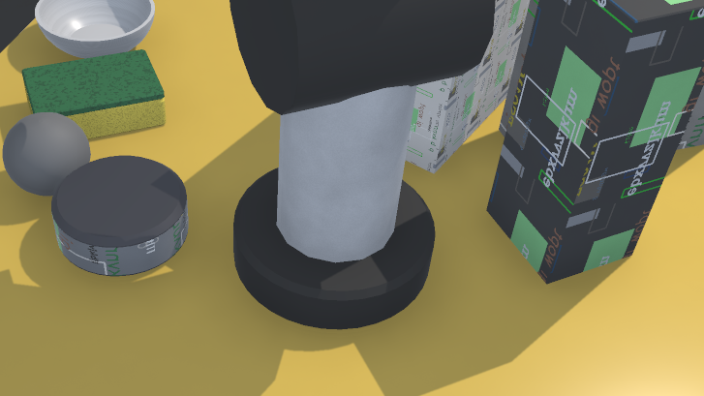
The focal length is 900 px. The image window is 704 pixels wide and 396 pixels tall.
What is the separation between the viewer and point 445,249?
0.62m

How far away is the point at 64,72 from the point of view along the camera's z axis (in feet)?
2.21

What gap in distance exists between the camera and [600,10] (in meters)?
0.48

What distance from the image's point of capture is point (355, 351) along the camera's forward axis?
0.55 m

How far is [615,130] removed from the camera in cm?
51.7

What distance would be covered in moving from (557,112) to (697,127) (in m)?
0.22

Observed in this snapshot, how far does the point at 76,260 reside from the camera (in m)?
0.57

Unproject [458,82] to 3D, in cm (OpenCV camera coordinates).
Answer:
(7.4, -8.0, 62.7)

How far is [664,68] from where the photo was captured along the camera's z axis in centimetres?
49.9

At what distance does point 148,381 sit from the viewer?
20.41 inches

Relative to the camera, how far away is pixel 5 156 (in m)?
0.59

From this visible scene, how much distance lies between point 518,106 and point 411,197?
0.09 metres

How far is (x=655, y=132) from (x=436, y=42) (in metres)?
0.17

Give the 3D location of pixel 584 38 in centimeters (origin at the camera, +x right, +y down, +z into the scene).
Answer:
(12.9, -8.9, 50.1)

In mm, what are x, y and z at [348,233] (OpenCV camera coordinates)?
(-2, 21, 536)

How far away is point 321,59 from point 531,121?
0.20 metres

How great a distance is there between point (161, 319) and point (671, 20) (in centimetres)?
33.9

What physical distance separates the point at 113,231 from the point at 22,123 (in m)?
0.11
